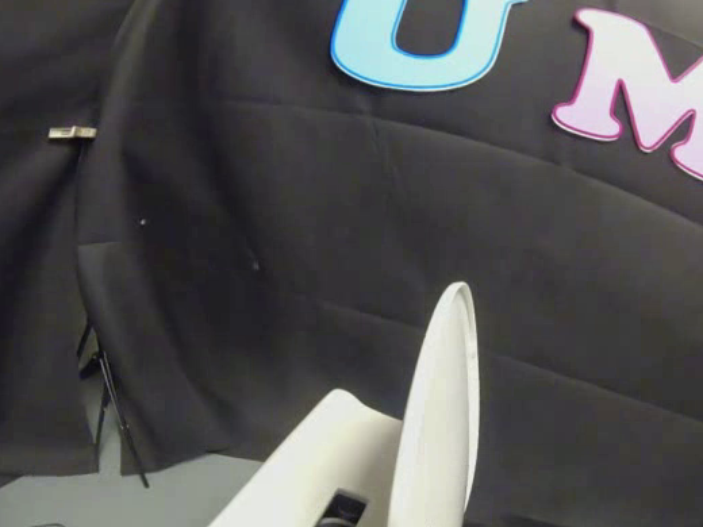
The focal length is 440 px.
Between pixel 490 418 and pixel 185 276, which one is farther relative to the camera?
pixel 185 276

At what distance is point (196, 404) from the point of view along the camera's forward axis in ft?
3.722

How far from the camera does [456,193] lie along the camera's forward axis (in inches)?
29.22

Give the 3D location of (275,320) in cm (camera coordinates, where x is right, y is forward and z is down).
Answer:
(-17.0, 94.6, 14.0)

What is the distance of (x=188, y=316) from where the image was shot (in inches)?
40.60

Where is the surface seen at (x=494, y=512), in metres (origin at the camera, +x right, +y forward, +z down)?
(0.354, 0.893, 0.721)

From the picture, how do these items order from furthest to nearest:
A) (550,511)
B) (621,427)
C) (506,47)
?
(550,511) > (621,427) > (506,47)

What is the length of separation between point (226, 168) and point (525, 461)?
3.230ft

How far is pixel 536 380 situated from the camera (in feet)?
2.530

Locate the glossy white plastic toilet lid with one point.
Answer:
(441, 414)

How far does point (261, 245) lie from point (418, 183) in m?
0.352

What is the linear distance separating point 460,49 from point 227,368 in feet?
3.156

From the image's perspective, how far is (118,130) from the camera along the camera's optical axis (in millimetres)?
872

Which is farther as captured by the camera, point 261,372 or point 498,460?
point 261,372

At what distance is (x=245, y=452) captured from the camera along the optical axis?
1.148 m

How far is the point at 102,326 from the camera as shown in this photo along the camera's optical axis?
98.8cm

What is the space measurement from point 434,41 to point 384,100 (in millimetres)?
162

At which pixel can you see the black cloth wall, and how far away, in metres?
(618, 307), 0.682 metres

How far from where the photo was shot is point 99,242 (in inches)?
37.33

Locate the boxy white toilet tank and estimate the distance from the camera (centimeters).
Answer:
[275,508], 33.8 centimeters
